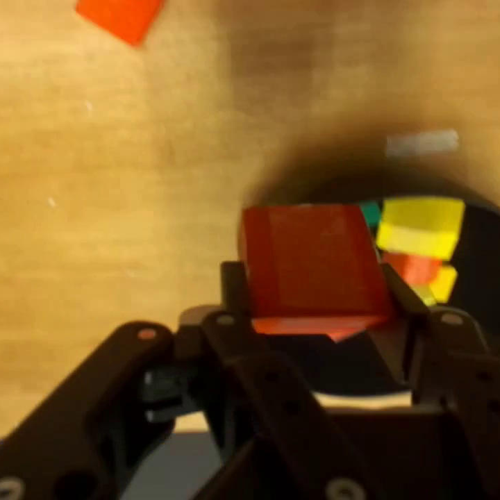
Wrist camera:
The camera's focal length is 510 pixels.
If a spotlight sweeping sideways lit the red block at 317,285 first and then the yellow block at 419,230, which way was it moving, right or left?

Right.

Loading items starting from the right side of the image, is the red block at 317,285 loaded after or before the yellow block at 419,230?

After.

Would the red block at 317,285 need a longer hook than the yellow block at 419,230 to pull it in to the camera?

No.

